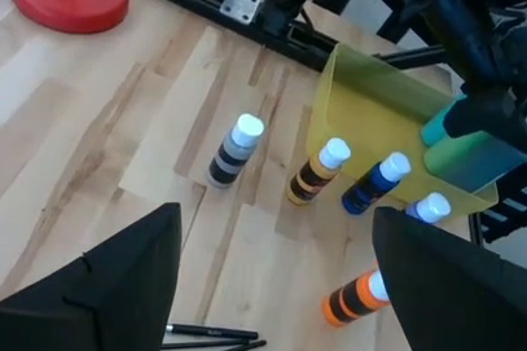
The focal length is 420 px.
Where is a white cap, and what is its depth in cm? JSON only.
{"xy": [246, 131], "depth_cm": 40.5}
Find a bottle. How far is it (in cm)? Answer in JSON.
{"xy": [321, 169], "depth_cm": 44.8}
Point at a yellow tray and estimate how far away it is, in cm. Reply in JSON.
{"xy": [373, 108], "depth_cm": 65.7}
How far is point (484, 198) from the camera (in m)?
0.542
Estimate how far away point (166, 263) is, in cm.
9.1
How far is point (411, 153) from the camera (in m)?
0.628
